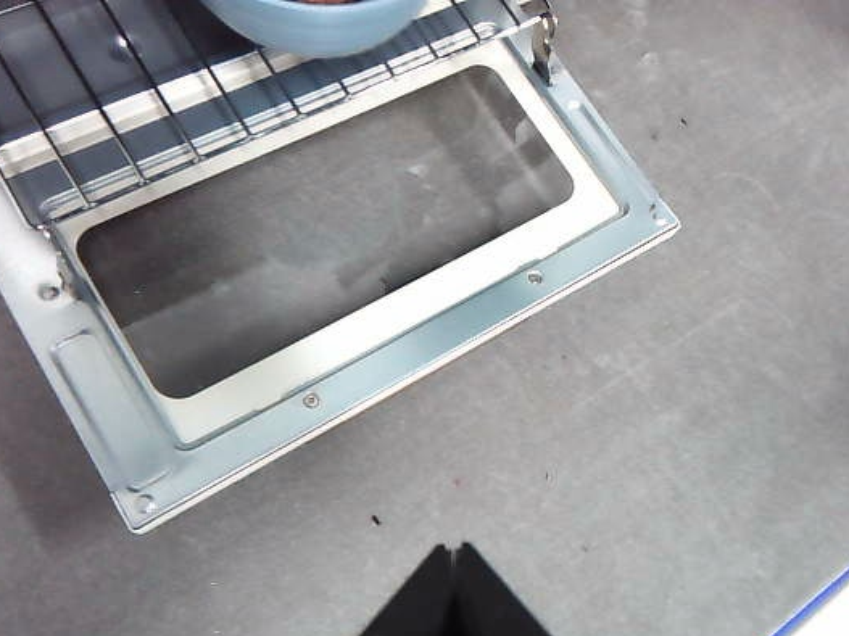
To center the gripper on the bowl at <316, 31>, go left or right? left
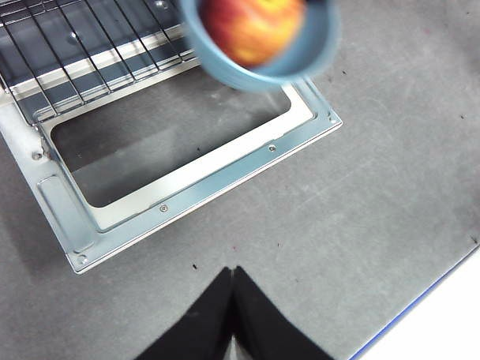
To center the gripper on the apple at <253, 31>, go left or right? right
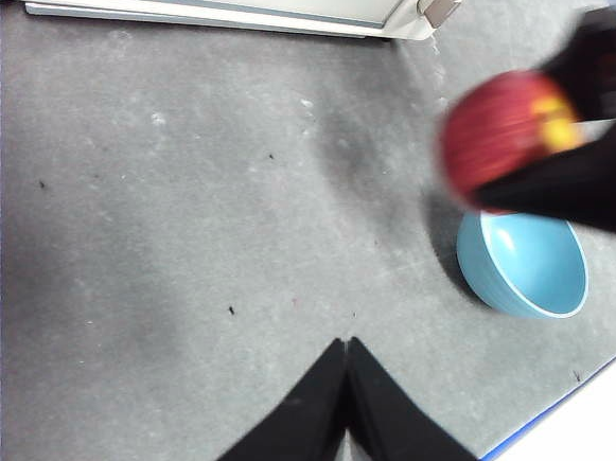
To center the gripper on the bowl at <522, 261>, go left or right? right
